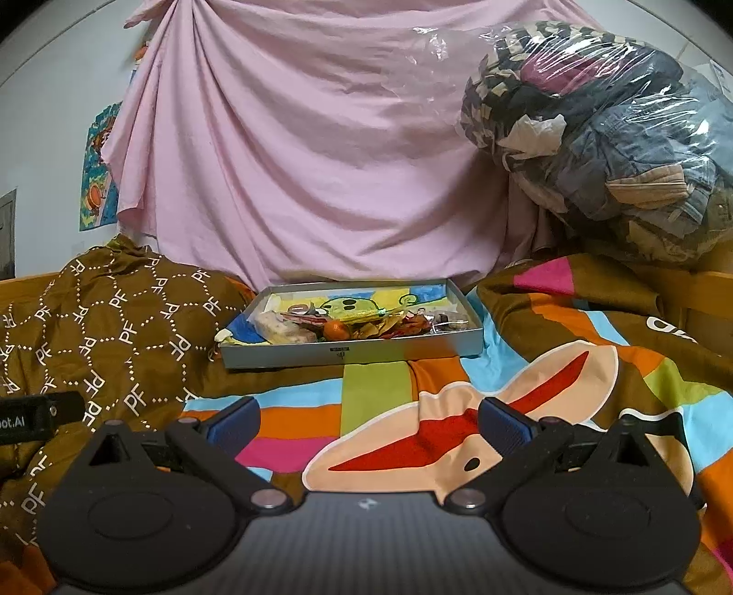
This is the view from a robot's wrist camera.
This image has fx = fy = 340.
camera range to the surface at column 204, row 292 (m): 0.489
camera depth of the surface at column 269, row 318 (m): 0.508
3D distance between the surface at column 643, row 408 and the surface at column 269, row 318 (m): 0.490
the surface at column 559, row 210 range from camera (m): 0.500
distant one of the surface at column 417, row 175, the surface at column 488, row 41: surface at column 417, row 175
